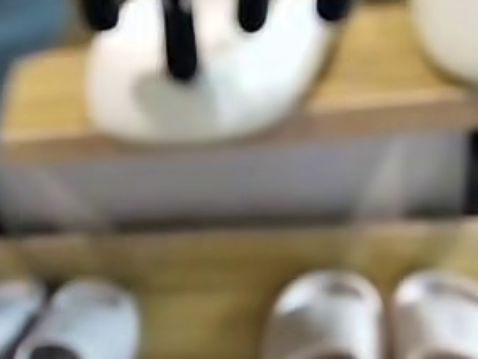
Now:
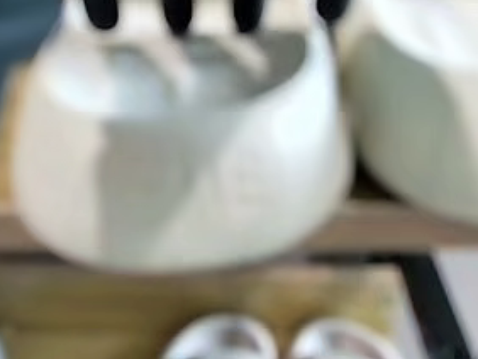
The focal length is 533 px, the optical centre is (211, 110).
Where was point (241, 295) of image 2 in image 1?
[340, 252]
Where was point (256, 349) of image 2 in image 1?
[361, 297]
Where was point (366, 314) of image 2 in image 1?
[466, 264]
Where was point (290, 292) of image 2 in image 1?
[389, 247]
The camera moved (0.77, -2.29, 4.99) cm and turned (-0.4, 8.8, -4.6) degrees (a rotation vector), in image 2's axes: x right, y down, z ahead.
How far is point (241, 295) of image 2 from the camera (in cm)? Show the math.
Match in image 1: (340, 252)
Lens distortion: small
With the camera's turn undone = (340, 252) rotated by (0.4, -8.8, 4.6) degrees = (244, 251)
Parallax in y = 251 - 295 = -44 px
Pixels from centre = 251 - 110 = 141 px
Depth = (focal length * move down - pixels from centre * move ahead) / parallax = (533 * (-2.29) - 141 * 4.99) / (-44) = (-1220.57 - 703.59) / (-44) = -1924.16 / (-44) = 43.7 cm
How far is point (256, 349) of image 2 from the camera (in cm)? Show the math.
Match in image 1: (361, 297)
Lens distortion: small
With the camera's turn undone = (361, 297) rotated by (0.4, -8.8, 4.6) degrees = (261, 295)
Parallax in y = 295 - 349 = -54 px
Pixels from centre = 295 - 110 = 185 px
Depth = (focal length * move down - pixels from centre * move ahead) / parallax = (533 * (-2.29) - 185 * 4.99) / (-54) = (-1220.57 - 923.15) / (-54) = -2143.72 / (-54) = 39.7 cm
